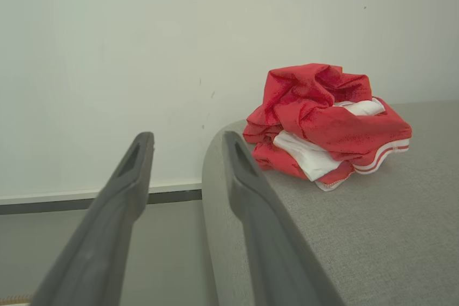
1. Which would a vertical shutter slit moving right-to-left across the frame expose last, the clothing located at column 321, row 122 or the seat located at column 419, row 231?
The clothing.
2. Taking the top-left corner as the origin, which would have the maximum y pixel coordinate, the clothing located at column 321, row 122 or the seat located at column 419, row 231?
The seat.
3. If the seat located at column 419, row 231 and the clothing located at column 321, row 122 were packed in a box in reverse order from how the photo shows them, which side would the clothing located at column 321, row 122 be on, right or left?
Right.
